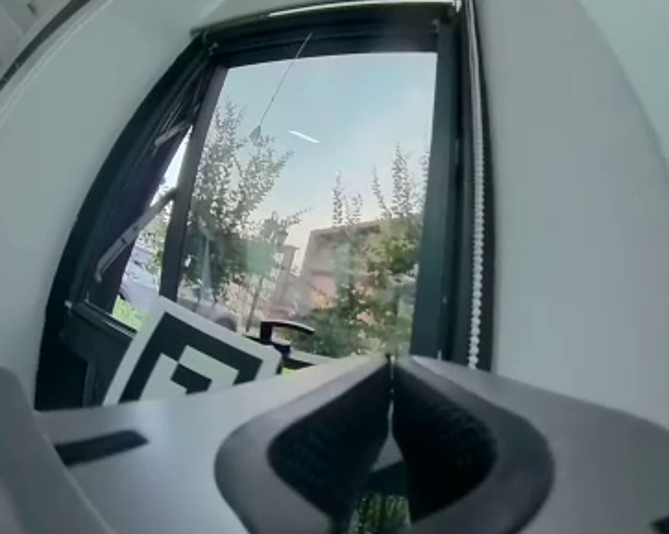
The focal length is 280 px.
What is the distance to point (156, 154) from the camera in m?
0.63

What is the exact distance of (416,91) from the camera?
1.719ft

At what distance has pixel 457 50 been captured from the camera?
0.39m

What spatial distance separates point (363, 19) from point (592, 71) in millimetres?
637

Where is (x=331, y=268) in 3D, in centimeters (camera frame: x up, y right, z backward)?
(-0.4, -0.6, -57.0)

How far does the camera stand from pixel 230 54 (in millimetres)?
654

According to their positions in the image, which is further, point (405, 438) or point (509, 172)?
point (509, 172)

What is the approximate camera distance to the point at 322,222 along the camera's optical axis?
583mm

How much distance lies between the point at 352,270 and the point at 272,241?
0.633 feet

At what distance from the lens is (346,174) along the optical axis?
569 mm

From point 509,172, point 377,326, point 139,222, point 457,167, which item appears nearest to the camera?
point 509,172

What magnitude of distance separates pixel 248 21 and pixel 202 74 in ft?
0.65

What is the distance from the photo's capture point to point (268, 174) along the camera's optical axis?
633mm

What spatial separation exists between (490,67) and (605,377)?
0.41 m

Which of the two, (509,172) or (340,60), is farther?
(340,60)

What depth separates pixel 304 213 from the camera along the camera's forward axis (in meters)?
0.60

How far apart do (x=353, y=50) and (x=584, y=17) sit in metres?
0.66

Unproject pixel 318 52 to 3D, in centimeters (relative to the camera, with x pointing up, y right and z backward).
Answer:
(54.3, -6.5, -59.6)

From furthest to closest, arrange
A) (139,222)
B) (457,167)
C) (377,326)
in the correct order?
(139,222), (377,326), (457,167)

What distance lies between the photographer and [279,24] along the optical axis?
54.5 cm

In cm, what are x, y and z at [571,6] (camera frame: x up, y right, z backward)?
(12.7, 11.1, -6.7)

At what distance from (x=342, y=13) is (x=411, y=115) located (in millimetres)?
301

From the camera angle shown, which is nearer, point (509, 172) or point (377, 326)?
point (509, 172)
